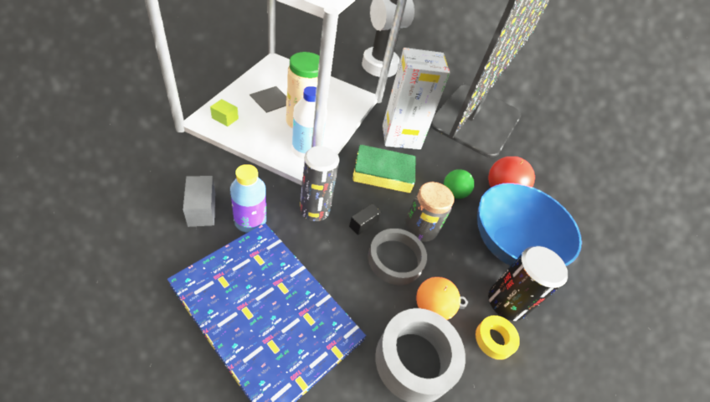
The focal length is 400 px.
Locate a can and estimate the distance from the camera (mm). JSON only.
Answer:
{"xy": [318, 182], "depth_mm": 609}

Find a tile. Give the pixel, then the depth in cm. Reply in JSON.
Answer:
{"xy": [270, 99], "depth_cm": 85.4}

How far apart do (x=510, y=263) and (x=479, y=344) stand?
14.1cm

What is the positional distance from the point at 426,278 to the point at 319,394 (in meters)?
0.246

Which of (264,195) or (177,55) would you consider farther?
(177,55)

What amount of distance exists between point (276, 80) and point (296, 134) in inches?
9.75

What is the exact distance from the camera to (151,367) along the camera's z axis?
0.505m

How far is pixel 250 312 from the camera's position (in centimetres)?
55.0

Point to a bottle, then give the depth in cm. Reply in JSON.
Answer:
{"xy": [248, 199], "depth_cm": 59.2}

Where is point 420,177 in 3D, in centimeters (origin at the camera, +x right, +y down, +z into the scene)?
(13.2, -4.8, 80.0)

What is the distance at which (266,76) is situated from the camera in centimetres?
90.9

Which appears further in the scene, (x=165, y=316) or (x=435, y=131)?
(x=435, y=131)

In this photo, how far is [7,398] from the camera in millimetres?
461

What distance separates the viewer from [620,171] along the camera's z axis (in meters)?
0.916

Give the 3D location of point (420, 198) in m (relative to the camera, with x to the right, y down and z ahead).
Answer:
(0.105, -0.003, 0.636)

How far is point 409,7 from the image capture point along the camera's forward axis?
901 mm

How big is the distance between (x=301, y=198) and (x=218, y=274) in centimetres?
17.8

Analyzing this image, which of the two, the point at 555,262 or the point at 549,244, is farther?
the point at 549,244

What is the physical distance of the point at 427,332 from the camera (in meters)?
0.573

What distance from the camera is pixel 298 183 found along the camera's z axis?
73.7 centimetres
